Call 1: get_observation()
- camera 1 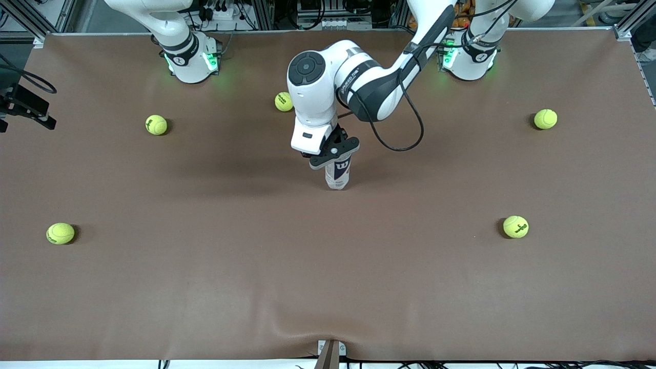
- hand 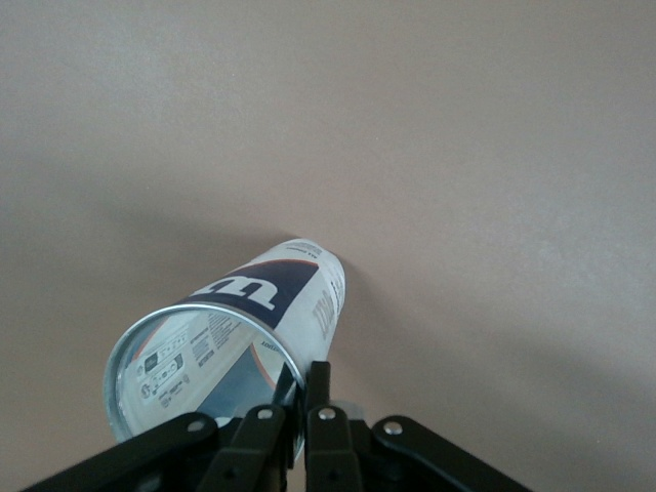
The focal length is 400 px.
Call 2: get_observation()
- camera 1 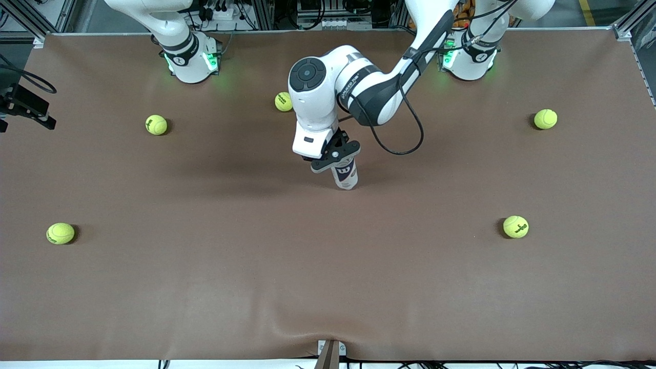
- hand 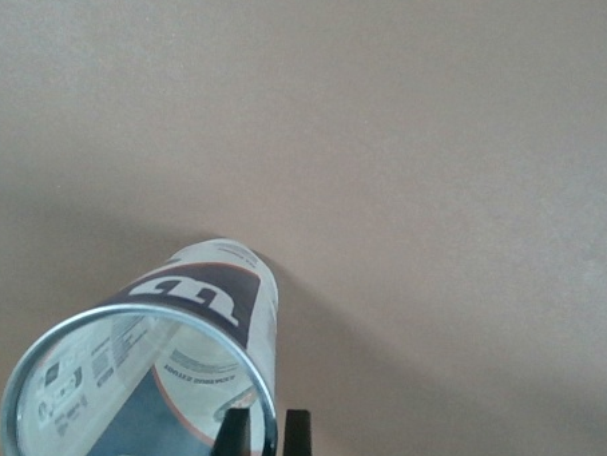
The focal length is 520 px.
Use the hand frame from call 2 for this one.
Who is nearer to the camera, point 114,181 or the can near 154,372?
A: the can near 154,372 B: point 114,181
A

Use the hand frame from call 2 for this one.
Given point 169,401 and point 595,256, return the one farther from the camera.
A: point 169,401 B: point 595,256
B

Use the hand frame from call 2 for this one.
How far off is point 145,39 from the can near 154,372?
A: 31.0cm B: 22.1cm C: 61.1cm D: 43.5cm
B

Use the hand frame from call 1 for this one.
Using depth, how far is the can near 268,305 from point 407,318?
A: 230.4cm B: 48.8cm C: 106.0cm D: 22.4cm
D

